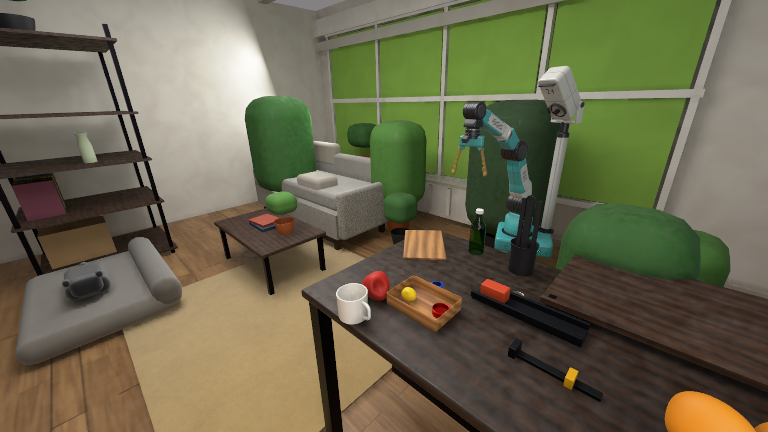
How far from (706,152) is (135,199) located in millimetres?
5364

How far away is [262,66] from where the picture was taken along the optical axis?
4769mm

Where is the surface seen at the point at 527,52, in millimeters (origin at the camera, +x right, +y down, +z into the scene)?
(1434, -1634, 3052)

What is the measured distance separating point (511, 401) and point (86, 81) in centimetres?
498.3

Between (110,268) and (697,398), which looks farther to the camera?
(110,268)

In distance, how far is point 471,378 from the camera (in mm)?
814

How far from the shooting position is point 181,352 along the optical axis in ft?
6.745

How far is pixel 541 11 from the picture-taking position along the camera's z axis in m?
2.879

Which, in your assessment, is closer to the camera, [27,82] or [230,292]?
[230,292]

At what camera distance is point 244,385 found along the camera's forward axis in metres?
1.805

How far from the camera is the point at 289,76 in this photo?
5112mm

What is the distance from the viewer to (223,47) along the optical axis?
14.223 ft

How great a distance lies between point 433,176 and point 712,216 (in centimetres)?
271.2

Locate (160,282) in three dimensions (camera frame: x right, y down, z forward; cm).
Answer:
(-174.5, 51.9, 238.4)

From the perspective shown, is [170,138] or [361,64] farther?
[361,64]

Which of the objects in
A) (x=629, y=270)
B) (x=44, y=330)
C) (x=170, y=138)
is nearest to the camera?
(x=629, y=270)

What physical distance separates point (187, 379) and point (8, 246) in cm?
332.5

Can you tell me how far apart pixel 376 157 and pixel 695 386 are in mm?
2975

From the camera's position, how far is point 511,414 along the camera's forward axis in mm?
720

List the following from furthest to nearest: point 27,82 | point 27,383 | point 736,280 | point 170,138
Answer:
point 170,138
point 27,82
point 736,280
point 27,383

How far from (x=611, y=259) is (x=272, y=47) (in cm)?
528.4

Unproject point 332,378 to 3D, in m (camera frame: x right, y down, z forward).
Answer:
(-0.230, 0.725, 1.362)

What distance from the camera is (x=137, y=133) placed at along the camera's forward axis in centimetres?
300.0
